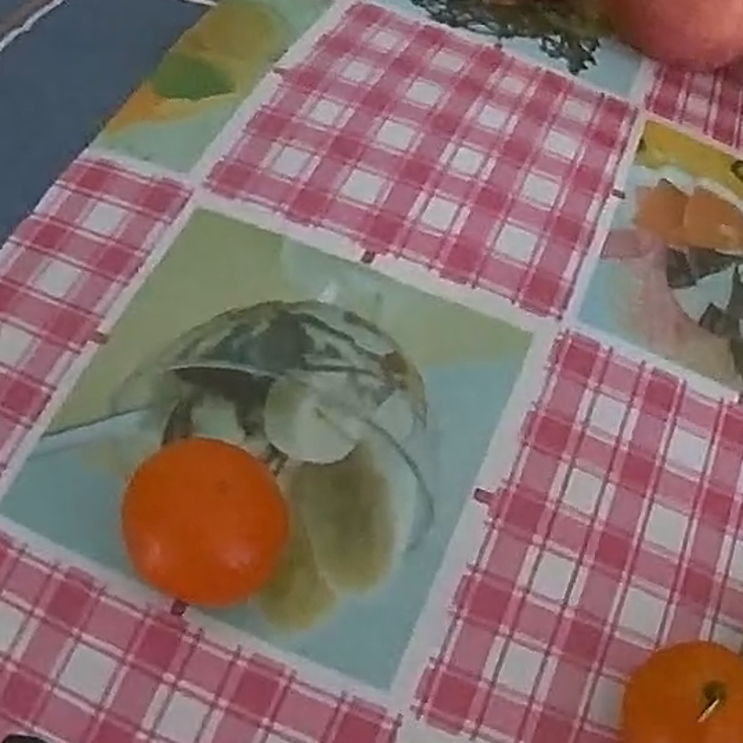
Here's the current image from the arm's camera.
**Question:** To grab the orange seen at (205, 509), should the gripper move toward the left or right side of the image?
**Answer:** left

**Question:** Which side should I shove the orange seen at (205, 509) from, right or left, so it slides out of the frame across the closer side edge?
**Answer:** right

